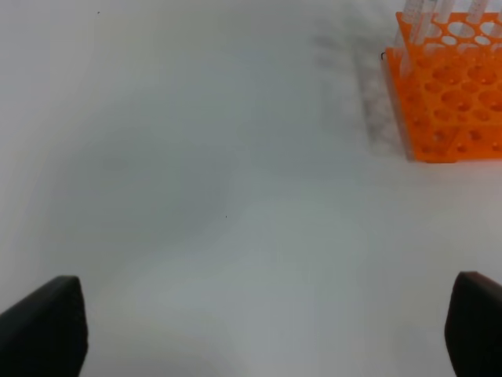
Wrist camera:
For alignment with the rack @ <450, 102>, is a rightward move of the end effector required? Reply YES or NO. YES
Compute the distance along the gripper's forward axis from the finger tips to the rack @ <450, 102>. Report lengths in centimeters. The rack @ <450, 102> is 29.9 centimeters ahead.
